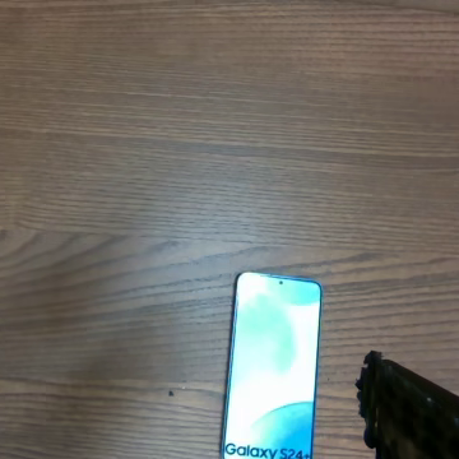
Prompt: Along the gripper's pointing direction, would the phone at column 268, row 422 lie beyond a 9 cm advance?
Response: Yes.

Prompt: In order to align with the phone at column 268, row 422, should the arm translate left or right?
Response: Right.

